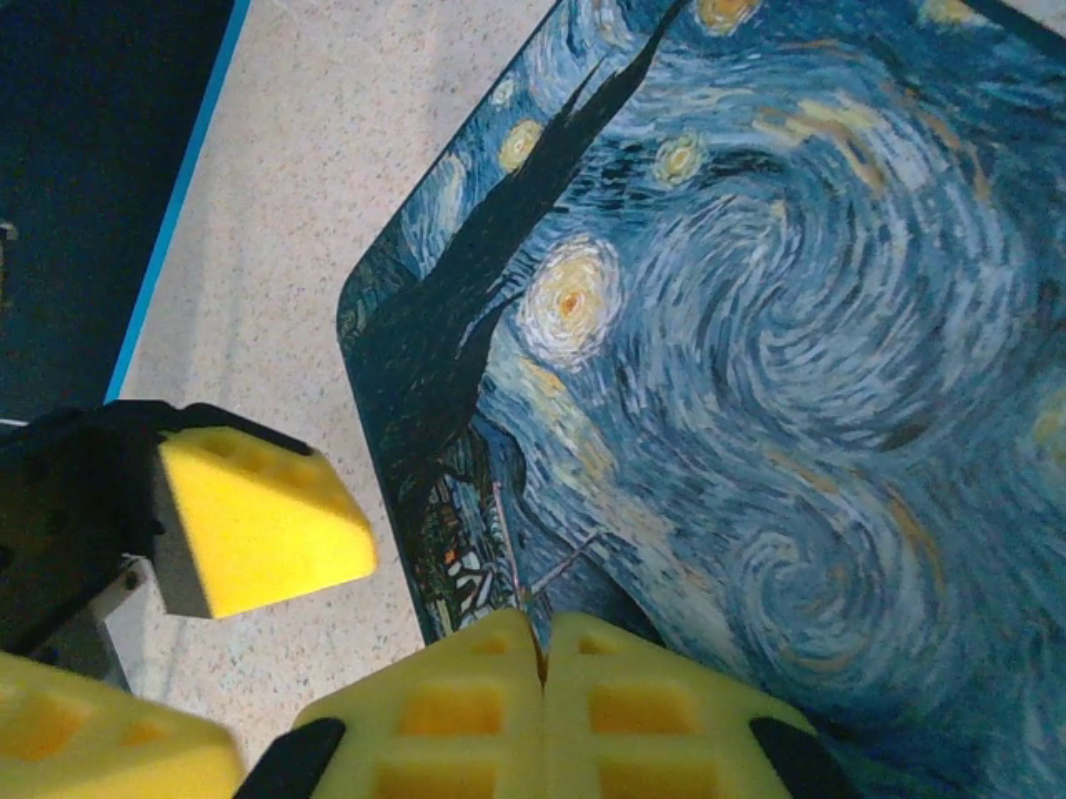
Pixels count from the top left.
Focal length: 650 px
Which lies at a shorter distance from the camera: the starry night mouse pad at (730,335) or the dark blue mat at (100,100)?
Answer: The starry night mouse pad sits closer.
